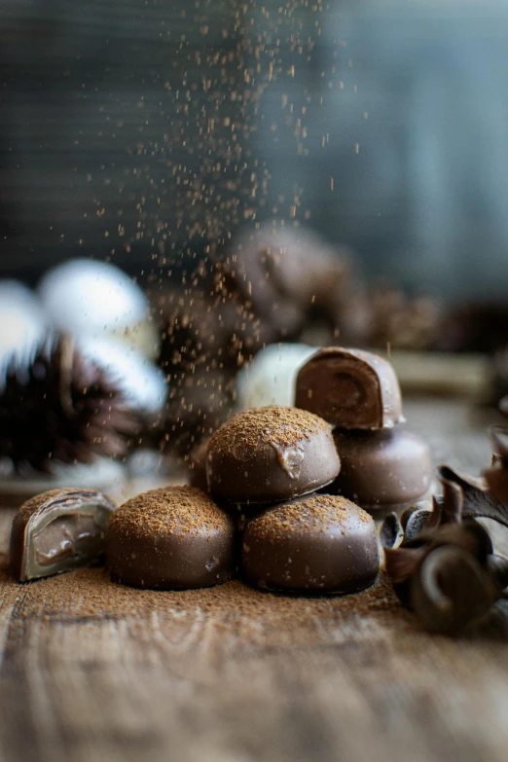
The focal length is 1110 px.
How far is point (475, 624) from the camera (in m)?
0.218
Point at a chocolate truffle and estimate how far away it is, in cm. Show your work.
Position in the image: (271, 455)
Edge pixels: (206, 466), (334, 445)
Span in the image = √((334 - 206)² + (466 - 445)²) = 130 px
Physical span ≈ 2.9 cm
Depth = focal length × physical span / span in the image = 1110 × 2.9 / 130 = 24.8 cm
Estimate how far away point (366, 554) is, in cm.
24.2
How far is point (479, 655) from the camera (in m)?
0.210
